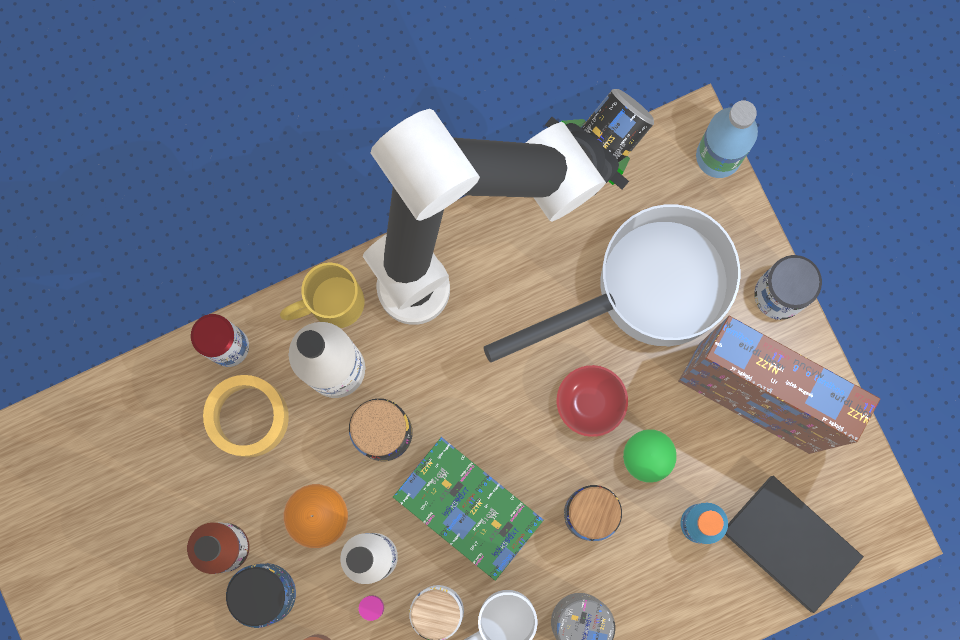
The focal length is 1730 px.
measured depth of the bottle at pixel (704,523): 208 centimeters.
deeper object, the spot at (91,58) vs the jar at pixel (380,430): The spot at (91,58).
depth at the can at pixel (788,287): 211 centimeters.
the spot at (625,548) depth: 219 centimeters.
